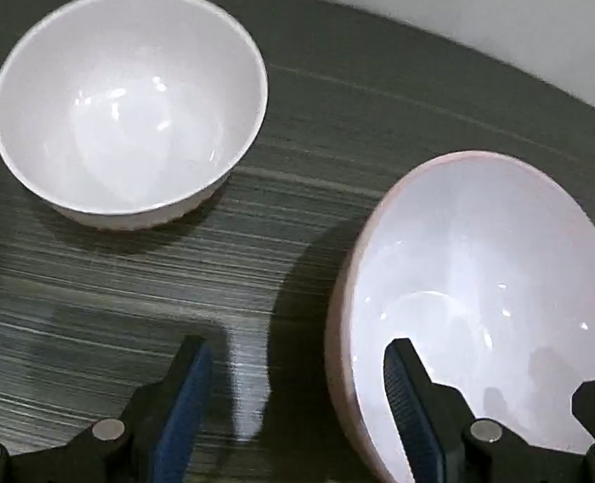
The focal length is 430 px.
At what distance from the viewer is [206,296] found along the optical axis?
0.181 m

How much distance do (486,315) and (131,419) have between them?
0.162 meters

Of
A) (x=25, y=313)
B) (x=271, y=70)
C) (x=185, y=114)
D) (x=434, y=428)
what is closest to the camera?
(x=434, y=428)

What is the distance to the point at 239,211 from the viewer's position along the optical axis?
19.8cm

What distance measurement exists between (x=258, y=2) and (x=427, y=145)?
0.133 metres

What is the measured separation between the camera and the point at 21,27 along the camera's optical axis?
0.595 ft

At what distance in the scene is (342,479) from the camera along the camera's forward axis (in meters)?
0.172

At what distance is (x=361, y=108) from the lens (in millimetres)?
239

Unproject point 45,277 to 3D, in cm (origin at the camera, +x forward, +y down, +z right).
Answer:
(16.1, 1.5, -10.4)

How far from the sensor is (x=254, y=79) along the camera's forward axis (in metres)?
0.154

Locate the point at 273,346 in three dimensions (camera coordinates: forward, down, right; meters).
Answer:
(0.183, 0.045, -0.010)

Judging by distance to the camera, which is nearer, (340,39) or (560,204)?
(560,204)

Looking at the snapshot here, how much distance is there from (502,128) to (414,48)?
81mm

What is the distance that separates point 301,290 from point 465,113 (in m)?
0.167

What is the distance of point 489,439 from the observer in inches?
2.79

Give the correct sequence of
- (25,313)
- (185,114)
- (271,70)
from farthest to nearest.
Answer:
(271,70), (185,114), (25,313)

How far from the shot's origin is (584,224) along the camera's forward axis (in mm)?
167

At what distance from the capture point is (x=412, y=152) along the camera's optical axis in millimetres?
240

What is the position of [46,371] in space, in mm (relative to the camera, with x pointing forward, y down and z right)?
(149, 52, -99)

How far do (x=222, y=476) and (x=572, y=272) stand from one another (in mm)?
176

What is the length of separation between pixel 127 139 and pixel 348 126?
0.116 meters

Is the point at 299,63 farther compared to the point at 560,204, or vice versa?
the point at 299,63

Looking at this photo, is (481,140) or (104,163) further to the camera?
(481,140)
